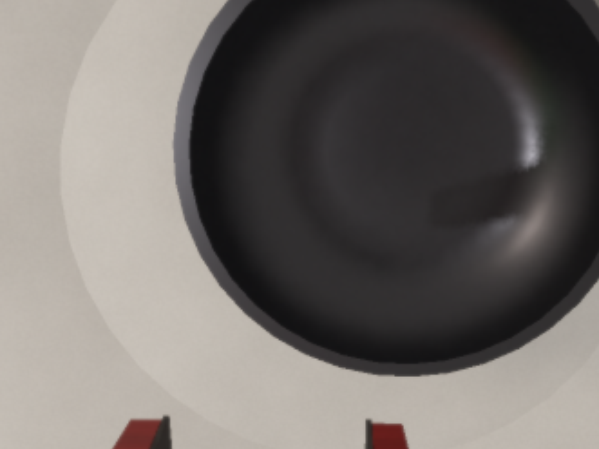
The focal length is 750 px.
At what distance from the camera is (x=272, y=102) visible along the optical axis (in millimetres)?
154

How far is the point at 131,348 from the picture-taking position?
0.601 ft

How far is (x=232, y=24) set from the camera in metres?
0.14

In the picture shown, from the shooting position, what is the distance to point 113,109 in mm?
165

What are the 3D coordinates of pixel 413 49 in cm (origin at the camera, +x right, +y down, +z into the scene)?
(2.3, -3.4, 14.9)

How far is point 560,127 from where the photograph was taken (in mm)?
145

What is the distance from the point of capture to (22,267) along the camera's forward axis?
17.6 centimetres

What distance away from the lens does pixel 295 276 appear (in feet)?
0.53

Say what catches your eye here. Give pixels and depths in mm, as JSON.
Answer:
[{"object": "plate", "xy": [100, 305], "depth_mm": 181}, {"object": "bowl", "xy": [408, 145], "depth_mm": 155}]

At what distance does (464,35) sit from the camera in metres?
0.15
